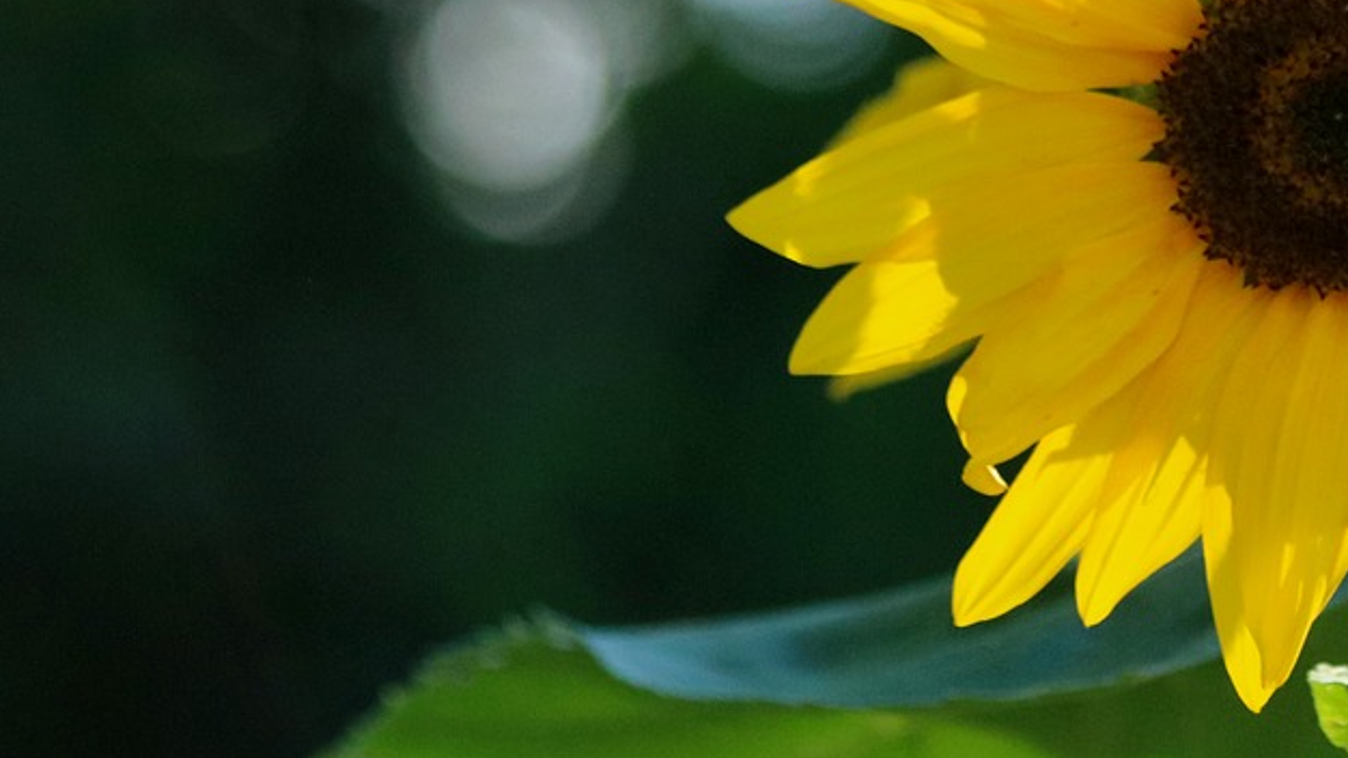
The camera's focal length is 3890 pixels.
The green leaf at (881, 756) sits 0.488 m from the camera.
Looking through the camera, the sunflower at (1310, 117) is about 0.414 m away.
The depth of the point at (1247, 313) is 0.418 m.
The camera is separated from the yellow petal at (1286, 483) by 0.404 m.
Straight-line distance, the green leaf at (881, 756) to the yellow petal at (1286, 483): 0.106 m.
distance from the sunflower at (1310, 117) to the point at (1245, 61) is roughly 0.012 m
